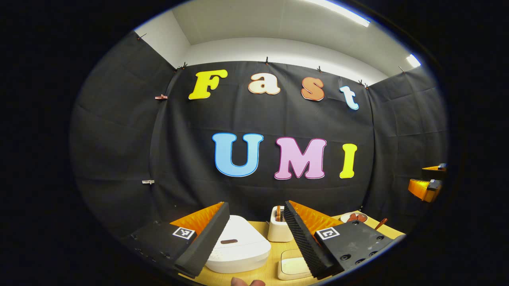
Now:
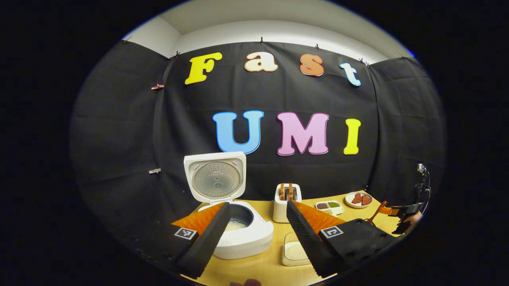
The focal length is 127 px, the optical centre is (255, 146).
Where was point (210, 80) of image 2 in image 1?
[213, 98]
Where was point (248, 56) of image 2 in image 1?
[252, 77]
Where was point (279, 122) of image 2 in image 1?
[278, 147]
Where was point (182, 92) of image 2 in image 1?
[184, 107]
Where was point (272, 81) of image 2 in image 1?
[273, 104]
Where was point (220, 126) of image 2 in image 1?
[219, 146]
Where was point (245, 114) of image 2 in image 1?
[244, 137]
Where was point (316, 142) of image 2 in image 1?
[313, 167]
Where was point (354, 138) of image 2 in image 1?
[350, 162]
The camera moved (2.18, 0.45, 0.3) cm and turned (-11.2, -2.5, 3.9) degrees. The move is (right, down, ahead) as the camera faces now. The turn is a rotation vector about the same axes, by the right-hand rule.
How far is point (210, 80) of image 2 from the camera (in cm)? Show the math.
Same point in image 1: (213, 98)
Lens distortion: too large to triangulate
Estimated depth ≈ 75.6 cm
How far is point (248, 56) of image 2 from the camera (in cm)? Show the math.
Same point in image 1: (252, 77)
Lens distortion: too large to triangulate
Estimated depth ≈ 71.6 cm
